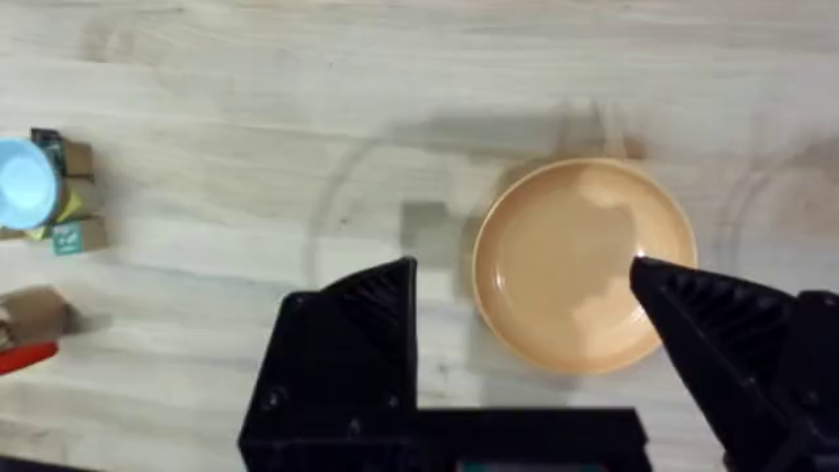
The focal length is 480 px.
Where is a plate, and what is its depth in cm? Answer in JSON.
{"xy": [582, 261], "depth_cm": 41.3}
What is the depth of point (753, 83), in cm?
38.6
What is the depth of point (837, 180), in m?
0.384
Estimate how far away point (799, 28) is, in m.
0.378
